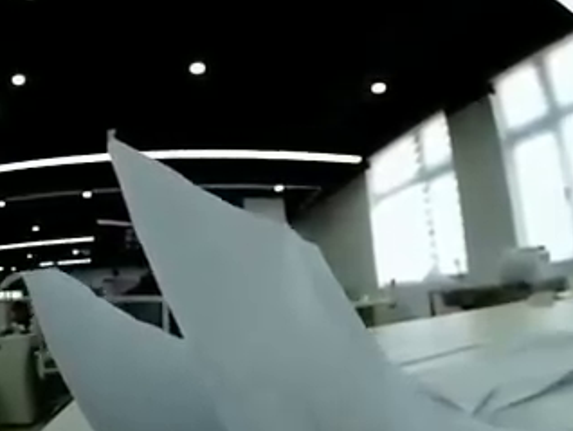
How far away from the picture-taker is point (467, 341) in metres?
0.648

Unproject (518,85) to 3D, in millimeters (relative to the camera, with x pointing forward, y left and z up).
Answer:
(2742, -1923, 1223)

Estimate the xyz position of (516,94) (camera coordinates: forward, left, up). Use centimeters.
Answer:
(277.2, -191.8, 114.2)

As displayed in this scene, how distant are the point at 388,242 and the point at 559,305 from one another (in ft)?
12.047

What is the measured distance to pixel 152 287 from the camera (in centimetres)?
245.8

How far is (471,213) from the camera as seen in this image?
3253mm

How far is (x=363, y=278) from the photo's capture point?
5.192 m

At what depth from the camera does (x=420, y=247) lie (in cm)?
403.0

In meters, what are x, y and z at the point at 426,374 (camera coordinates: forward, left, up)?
(0.450, -0.182, -0.211)

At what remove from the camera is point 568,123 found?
2.270 m

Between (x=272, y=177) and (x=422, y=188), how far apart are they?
102.83 inches

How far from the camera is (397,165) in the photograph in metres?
4.518

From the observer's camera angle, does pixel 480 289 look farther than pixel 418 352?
Yes

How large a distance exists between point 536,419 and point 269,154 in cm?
431.5

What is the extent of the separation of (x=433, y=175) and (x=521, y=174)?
1.206 metres

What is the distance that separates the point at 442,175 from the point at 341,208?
2.312 metres

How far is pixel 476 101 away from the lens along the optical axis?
3201 mm

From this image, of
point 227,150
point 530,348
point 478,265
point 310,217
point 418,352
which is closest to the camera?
point 530,348

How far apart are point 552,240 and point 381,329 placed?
2.173m

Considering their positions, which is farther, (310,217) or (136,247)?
(310,217)

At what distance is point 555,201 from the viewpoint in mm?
2388

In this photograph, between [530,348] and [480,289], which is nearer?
[530,348]

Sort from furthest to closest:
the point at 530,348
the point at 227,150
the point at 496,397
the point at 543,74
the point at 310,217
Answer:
the point at 310,217, the point at 227,150, the point at 543,74, the point at 530,348, the point at 496,397
